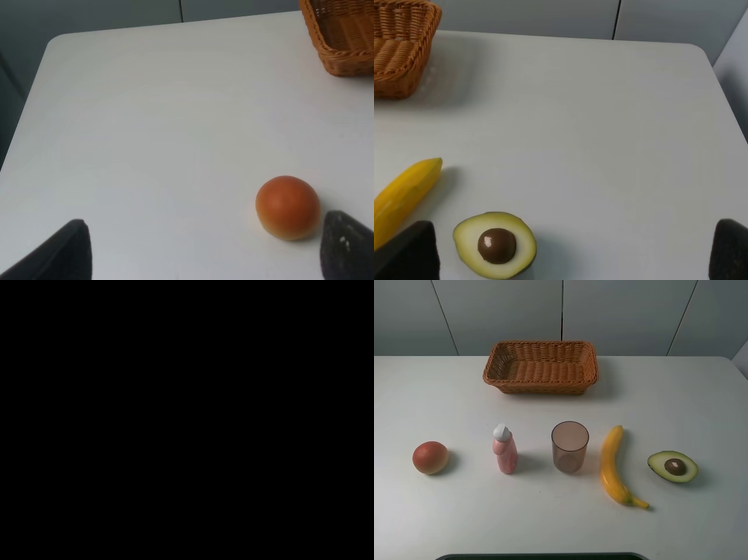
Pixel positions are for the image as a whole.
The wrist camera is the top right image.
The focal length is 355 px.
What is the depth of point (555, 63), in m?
0.606
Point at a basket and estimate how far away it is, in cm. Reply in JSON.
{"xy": [421, 52], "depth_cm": 50.3}
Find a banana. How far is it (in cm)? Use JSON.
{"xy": [403, 195], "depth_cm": 38.2}
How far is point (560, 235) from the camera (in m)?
0.401
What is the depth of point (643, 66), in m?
0.620
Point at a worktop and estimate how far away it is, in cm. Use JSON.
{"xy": [607, 146], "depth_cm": 49.3}
